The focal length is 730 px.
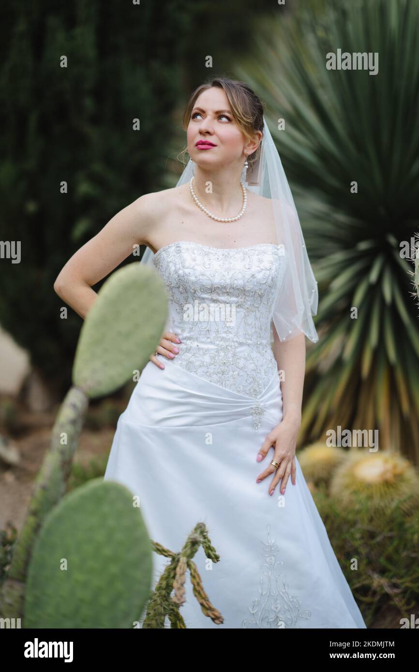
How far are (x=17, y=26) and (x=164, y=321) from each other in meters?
5.06

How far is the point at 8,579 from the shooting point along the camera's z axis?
1693 millimetres

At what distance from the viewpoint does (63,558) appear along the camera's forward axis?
4.95 feet

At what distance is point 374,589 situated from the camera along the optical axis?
353 centimetres

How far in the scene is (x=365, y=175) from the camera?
518cm

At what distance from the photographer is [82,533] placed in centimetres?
151

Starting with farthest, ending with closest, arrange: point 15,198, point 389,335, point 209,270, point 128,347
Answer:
1. point 15,198
2. point 389,335
3. point 209,270
4. point 128,347

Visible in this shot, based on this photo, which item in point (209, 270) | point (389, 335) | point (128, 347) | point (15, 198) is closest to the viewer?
point (128, 347)

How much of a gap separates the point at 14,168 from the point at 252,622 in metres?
4.53

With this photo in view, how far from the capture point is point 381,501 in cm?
412

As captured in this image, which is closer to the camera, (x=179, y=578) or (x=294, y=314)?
(x=179, y=578)

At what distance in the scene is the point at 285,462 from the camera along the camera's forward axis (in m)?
2.74

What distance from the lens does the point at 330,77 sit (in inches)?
212

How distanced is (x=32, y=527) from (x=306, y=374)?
4.07 metres

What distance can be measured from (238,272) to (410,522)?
2.01m

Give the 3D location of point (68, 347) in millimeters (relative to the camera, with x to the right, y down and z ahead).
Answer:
(-1228, 99, 6336)

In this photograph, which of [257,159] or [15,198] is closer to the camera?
[257,159]

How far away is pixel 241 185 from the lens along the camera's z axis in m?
2.98

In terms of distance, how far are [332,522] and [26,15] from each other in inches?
183

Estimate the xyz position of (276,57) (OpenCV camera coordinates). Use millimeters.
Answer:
(561, -2349, 6117)

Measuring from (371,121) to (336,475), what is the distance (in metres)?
2.55

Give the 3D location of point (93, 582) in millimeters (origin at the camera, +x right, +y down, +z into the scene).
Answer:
(-242, 514, 1512)

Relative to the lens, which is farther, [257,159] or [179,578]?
[257,159]
